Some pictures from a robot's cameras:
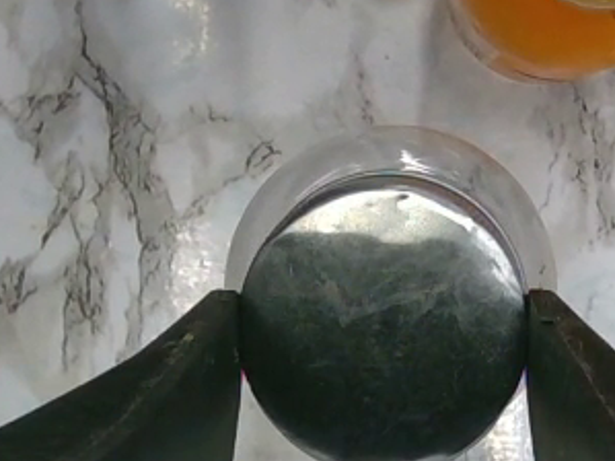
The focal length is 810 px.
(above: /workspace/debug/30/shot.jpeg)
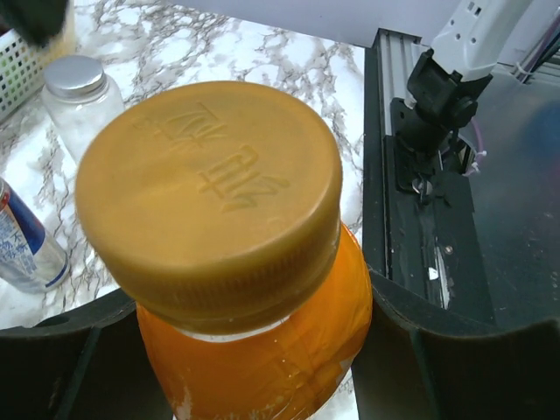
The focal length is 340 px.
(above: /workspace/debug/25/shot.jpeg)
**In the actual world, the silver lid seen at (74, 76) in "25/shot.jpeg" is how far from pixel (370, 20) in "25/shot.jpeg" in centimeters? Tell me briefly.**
About 58.6 centimetres apart.

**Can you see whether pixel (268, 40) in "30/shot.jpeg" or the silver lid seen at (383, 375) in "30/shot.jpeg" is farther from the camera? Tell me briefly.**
Pixel (268, 40) in "30/shot.jpeg" sits farther back.

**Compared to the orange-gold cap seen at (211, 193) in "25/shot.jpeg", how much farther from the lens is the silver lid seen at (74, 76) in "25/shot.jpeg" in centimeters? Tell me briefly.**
Something like 27.8 centimetres.

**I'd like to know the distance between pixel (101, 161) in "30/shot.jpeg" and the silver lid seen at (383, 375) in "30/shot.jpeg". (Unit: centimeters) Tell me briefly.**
Just about 17.6 centimetres.

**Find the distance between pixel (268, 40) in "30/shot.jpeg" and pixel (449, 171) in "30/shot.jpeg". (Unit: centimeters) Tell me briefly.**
That's roughly 13.9 centimetres.

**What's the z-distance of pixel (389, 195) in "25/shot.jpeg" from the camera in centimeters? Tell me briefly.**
Maybe 47.6 centimetres.

